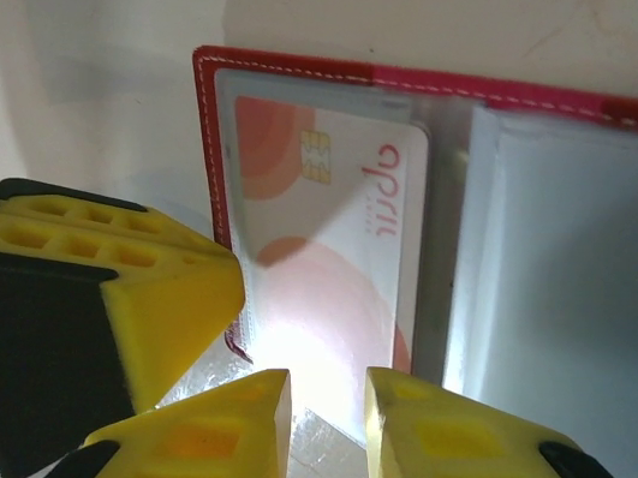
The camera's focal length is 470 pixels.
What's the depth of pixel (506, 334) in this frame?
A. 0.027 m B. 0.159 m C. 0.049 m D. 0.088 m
D.
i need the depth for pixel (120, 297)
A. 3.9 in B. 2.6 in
A.
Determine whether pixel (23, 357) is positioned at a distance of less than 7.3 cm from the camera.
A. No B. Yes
A.
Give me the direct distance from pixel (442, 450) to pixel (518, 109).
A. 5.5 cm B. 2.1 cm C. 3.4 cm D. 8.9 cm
A.
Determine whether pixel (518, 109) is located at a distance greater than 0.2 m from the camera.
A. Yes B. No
B.
